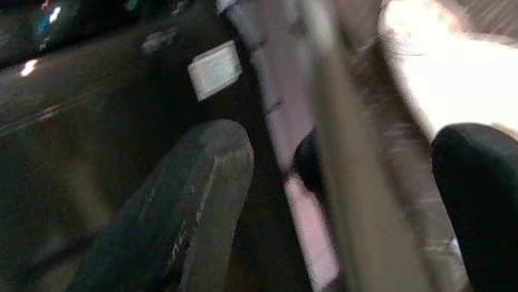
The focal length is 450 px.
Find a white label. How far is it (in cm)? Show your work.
Pixel: (216, 69)
Edges: (192, 81), (238, 60)
Size in the image = sqrt((238 - 192)^2 + (81 - 60)^2) = 51 px
True size: about 6.5 cm
Distance from the camera = focal length * true size / size in the image = 450 * 6.5 / 51 = 57.4 cm
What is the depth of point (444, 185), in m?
0.101
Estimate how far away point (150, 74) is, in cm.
49.9
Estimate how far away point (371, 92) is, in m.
0.378
